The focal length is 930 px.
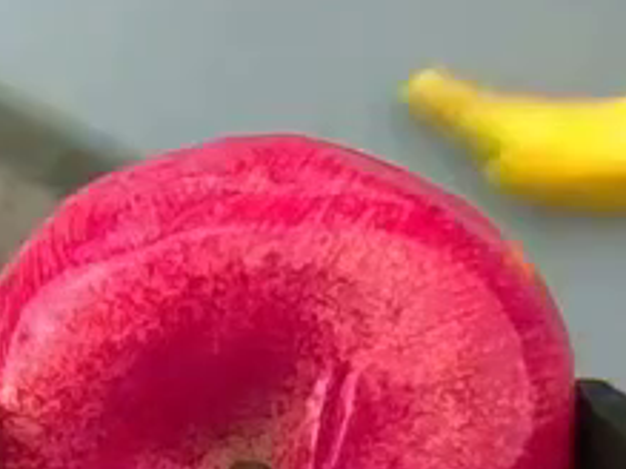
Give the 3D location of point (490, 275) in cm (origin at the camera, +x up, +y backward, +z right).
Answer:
(-0.4, -10.2, 1.8)

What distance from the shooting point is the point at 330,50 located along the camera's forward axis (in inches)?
13.92

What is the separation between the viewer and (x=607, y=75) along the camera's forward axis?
35.0 centimetres

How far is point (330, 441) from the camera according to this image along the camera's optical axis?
9.4cm

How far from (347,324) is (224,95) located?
0.859ft

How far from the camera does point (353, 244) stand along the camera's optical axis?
9.9cm

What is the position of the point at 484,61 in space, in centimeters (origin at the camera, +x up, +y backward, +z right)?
(6.3, -35.2, 6.1)

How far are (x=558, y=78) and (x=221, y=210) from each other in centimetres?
27.4

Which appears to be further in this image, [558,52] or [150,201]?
[558,52]

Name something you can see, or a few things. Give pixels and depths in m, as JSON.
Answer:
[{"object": "red apple", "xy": [264, 438], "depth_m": 0.095}]

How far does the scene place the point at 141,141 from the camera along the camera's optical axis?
0.343 metres

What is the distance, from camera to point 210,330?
95 millimetres

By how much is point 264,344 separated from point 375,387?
0.040ft

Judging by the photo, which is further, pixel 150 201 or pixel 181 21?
pixel 181 21

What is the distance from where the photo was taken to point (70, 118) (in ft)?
1.134

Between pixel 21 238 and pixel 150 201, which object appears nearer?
pixel 150 201

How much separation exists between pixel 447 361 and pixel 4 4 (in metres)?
0.315

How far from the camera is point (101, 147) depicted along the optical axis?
1.124 feet
